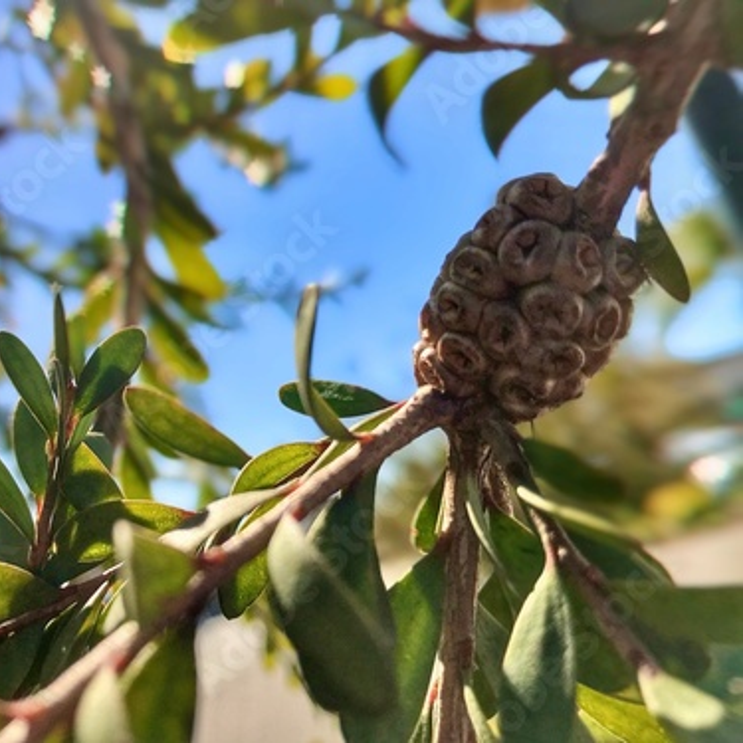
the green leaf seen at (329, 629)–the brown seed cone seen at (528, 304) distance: 5 centimetres
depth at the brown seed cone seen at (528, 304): 18 centimetres
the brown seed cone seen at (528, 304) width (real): 2 centimetres
